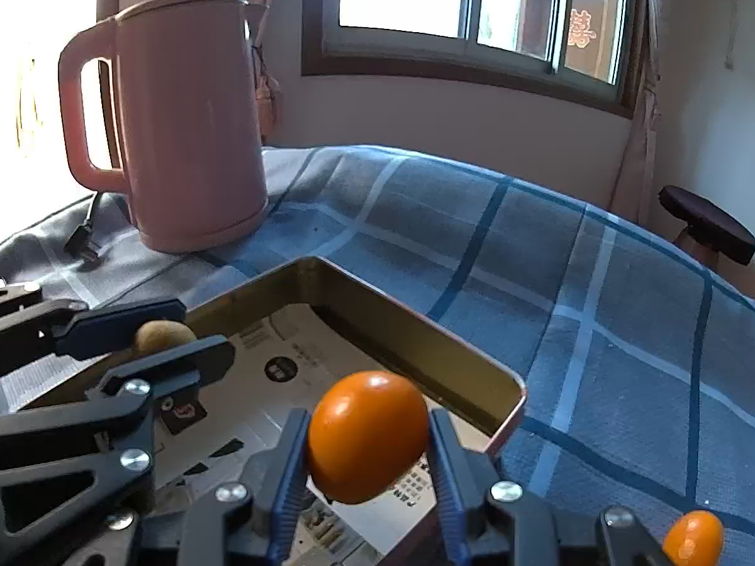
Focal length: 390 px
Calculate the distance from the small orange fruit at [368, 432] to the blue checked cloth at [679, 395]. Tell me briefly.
About 9.6 inches, straight-line.
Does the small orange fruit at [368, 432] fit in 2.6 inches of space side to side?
yes
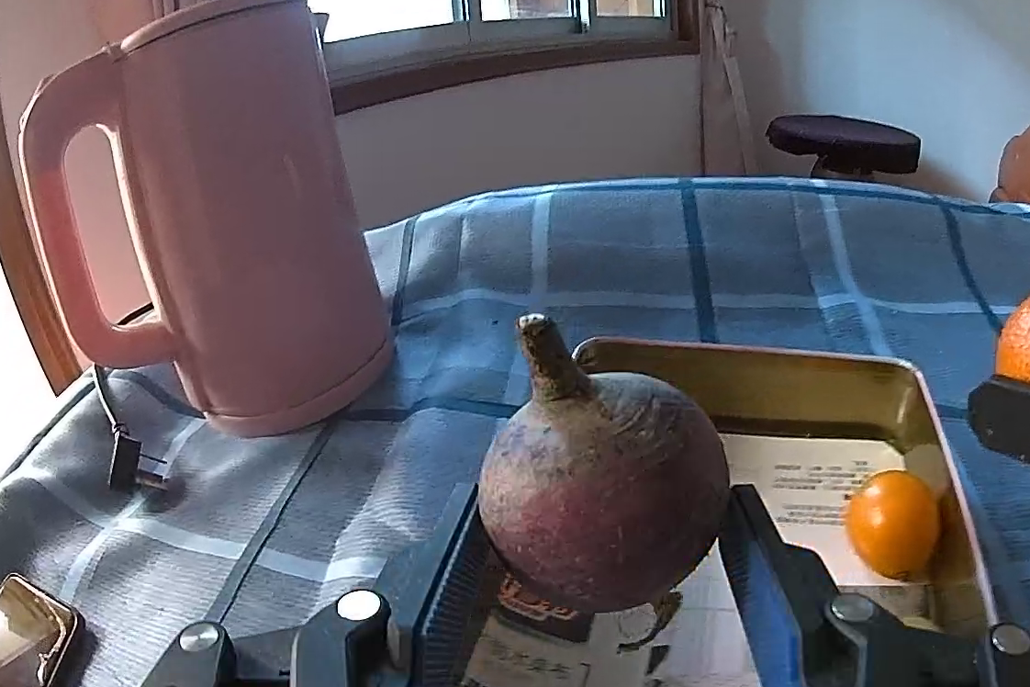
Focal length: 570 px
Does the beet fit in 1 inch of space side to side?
no
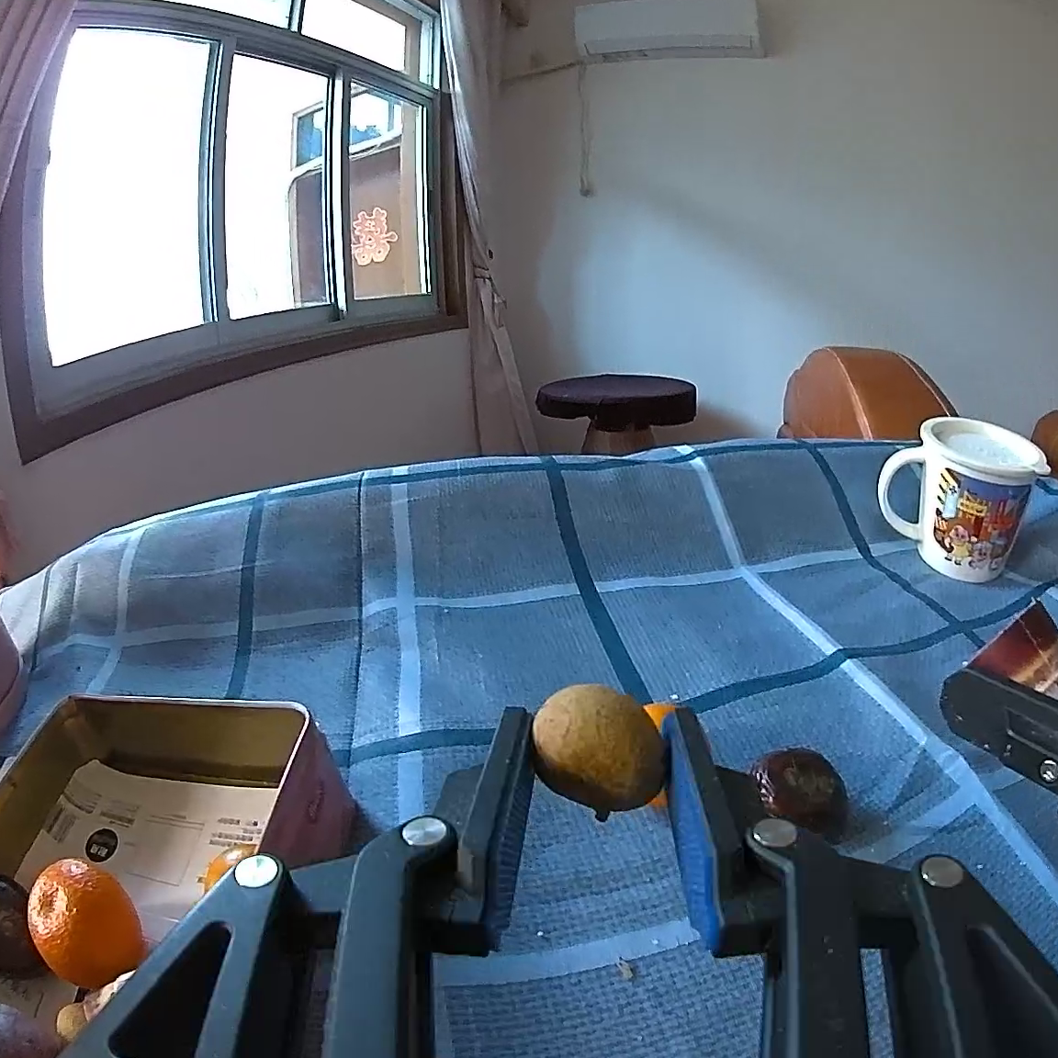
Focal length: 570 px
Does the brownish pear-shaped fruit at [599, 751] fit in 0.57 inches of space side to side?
no
